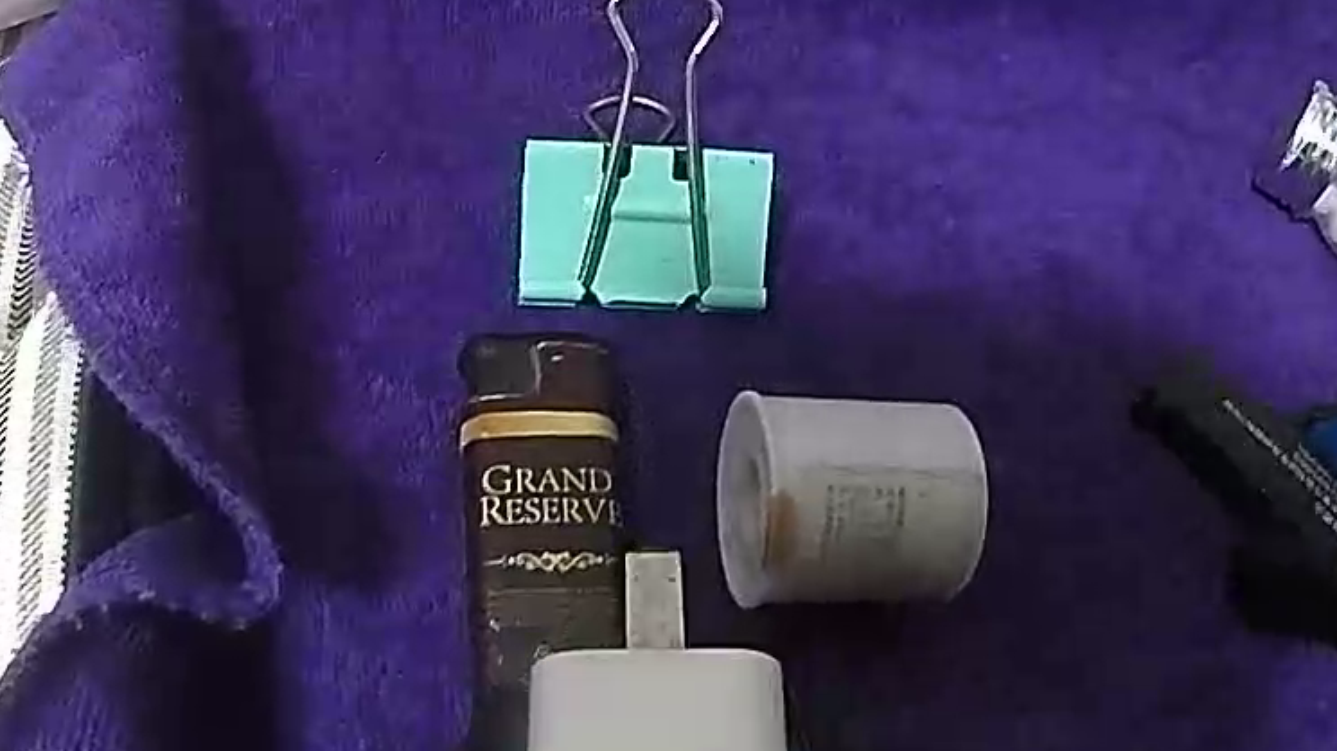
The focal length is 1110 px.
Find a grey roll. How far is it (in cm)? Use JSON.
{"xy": [847, 496], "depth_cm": 13.9}
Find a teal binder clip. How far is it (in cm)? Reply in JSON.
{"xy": [644, 245], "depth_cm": 17.8}
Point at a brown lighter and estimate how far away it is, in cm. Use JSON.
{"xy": [541, 507], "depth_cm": 15.1}
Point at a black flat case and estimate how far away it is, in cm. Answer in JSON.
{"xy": [1300, 480], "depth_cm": 17.0}
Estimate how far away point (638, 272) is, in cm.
17.9
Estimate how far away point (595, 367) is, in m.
0.164
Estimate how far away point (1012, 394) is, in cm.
18.6
